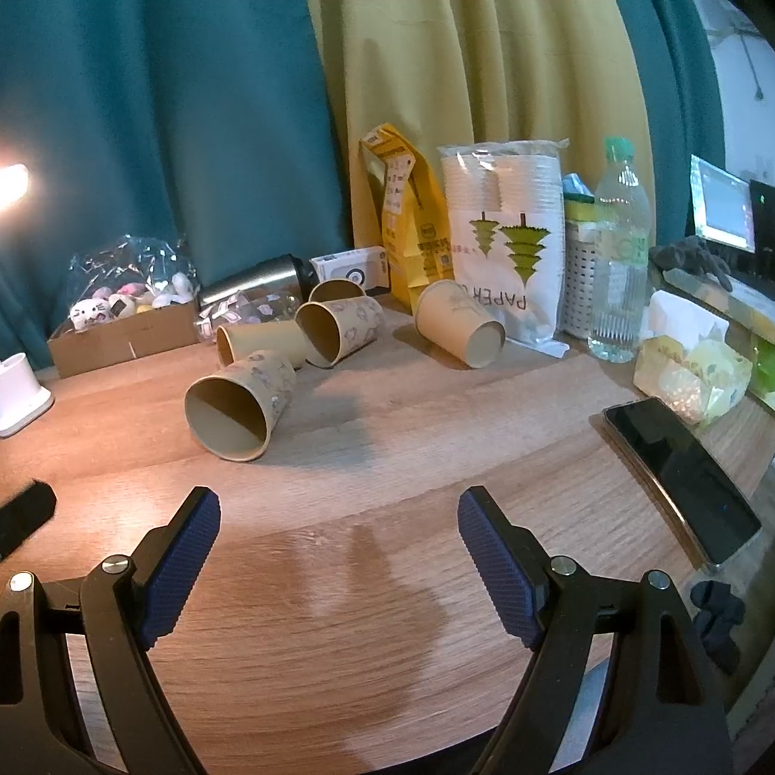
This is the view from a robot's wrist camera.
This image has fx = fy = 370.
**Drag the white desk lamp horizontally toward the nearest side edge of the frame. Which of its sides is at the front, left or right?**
Left.

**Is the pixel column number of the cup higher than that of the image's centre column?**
No.

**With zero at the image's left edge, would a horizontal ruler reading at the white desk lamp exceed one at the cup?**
No.

